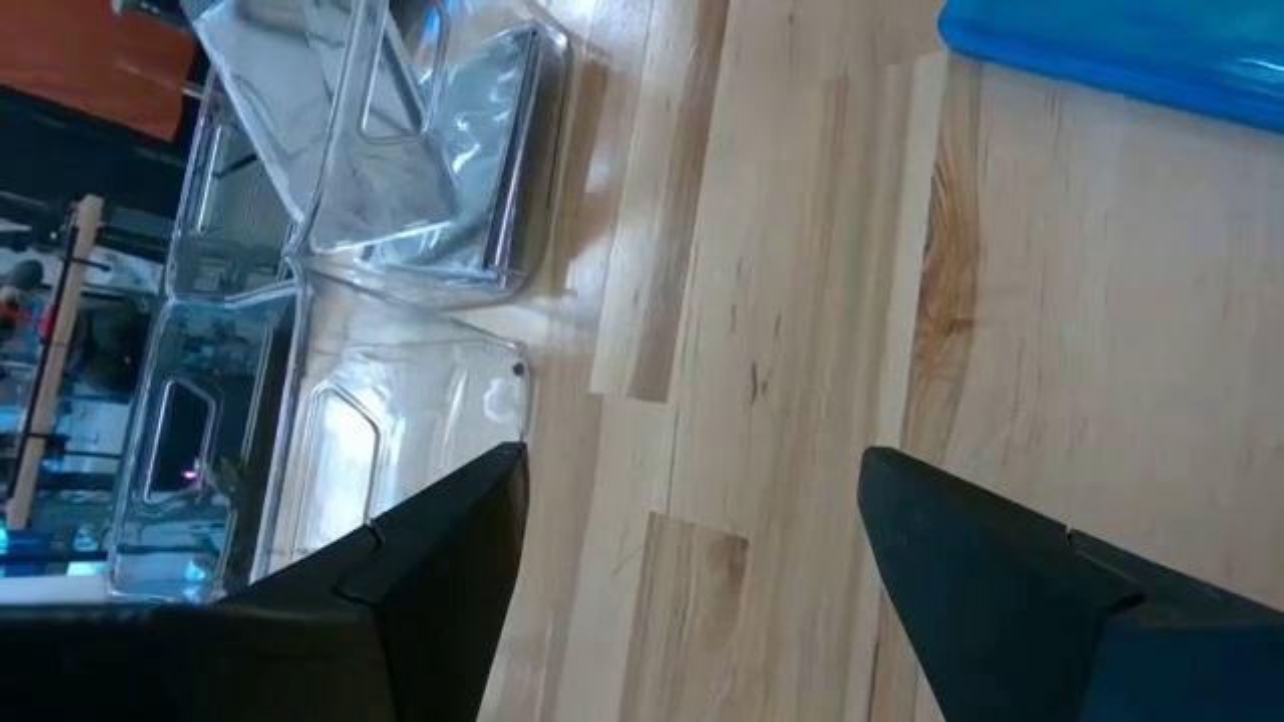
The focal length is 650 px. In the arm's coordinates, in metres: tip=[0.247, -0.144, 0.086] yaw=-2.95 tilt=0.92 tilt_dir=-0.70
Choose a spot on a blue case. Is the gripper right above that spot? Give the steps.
Blue case: pixel (1184, 53)
Spot straight below the gripper: (904, 517)
Gap right in the image ≈ 0.082 m
Gap up in the image ≈ 0.099 m
Image right, in the arm's axes = (cos(yaw), sin(yaw)) = (cos(-2.95), sin(-2.95)) = (-0.982, -0.190)
Image up, in the arm's axes = (-sin(yaw), cos(yaw)) = (0.190, -0.982)
Move = gap right * image right + gap up * image up = 0.082 * (-0.982, -0.190) + 0.099 * (0.190, -0.982) = (-0.062, -0.113) m
Goal = tip + move = (0.247, -0.144) + (-0.062, -0.113) = (0.185, -0.257) m
Distance to move = sqrt((-0.062)^2 + (-0.113)^2) = 0.129 m
Lined up (within 0.02 m)? 0.129 >= 0.02, so no
